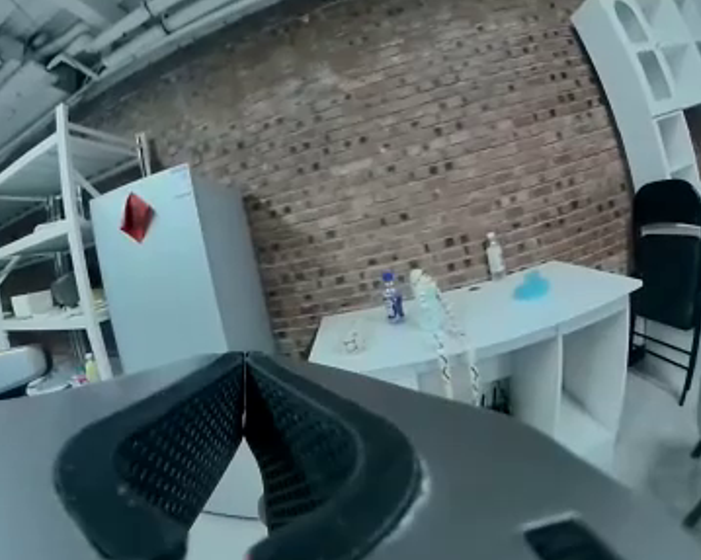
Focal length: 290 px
the spot at pixel (30,108) camera distance ... 102.4 centimetres
nearest to cam (the spot at pixel (200,213)|the spot at pixel (461,53)) ... the spot at pixel (200,213)
estimated depth of the spot at pixel (247,143) ... 137.2 centimetres
measured depth of the spot at pixel (82,293) ... 87.4 centimetres
